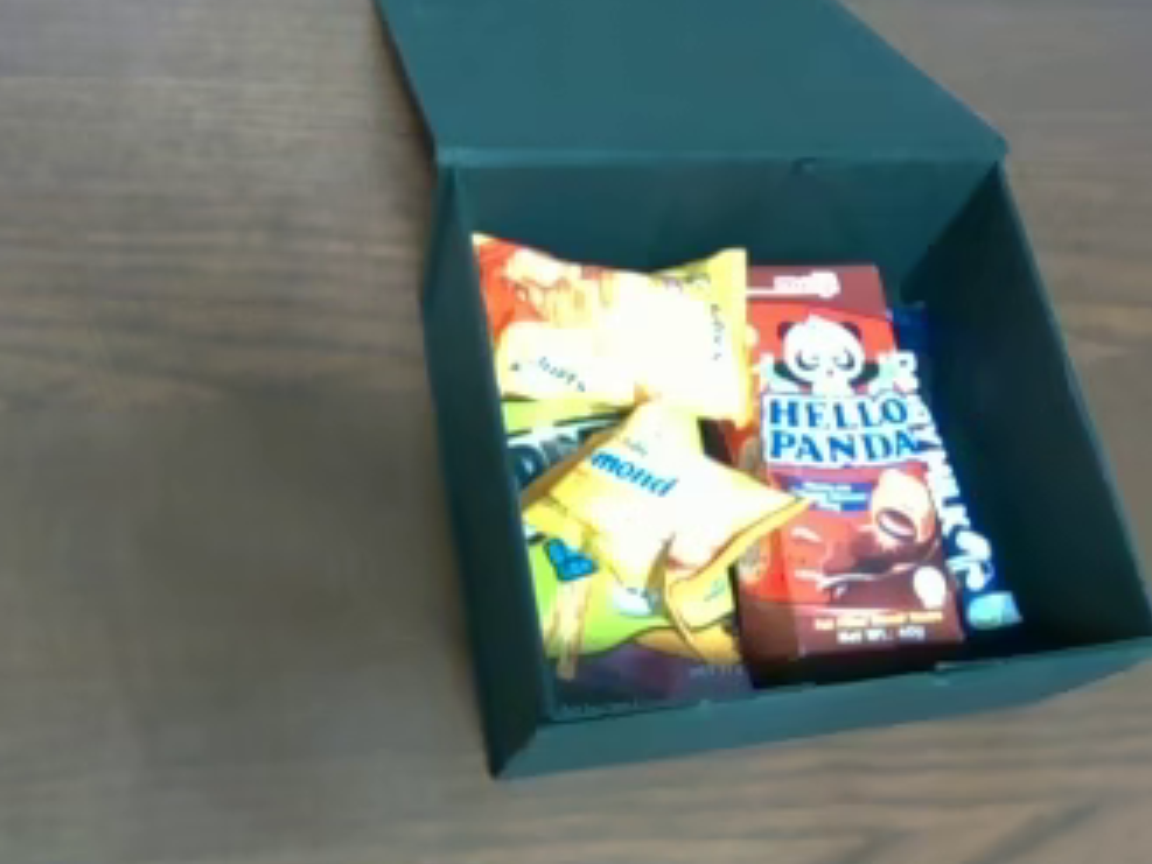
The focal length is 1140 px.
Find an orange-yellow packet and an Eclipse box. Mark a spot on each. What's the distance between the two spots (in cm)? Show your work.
Orange-yellow packet: at (618, 337), depth: about 36.1 cm
Eclipse box: at (670, 106), depth: about 39.2 cm
Difference in the image plane: about 9.0 cm
Depth difference = 39.2 - 36.1 = 3.1 cm
Straight-line distance = sqrt(difference in the image plane^2 + depth difference^2) = sqrt(9.0^2 + 3.1^2) = 9.5 cm
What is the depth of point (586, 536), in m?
0.347
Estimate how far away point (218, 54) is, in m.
0.444
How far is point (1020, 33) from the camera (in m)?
0.531
